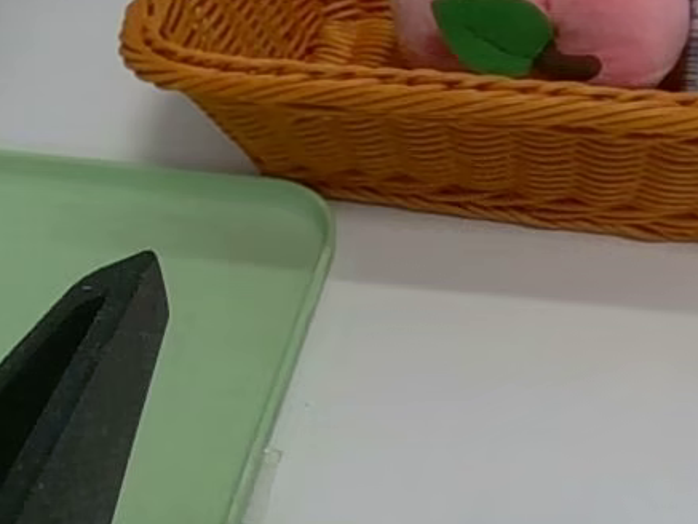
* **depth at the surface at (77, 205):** 0.463 m
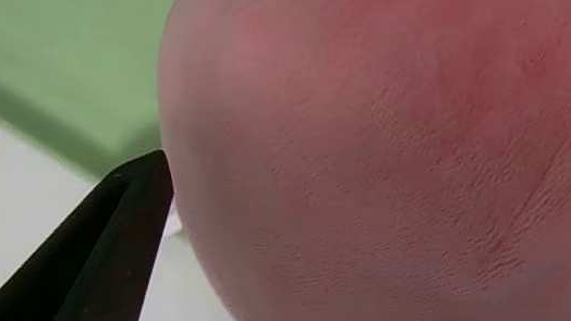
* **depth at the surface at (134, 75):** 0.221 m
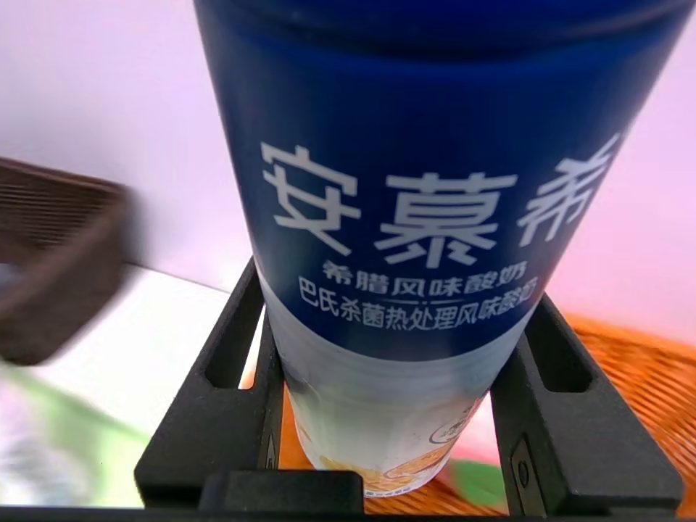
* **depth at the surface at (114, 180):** 0.466 m
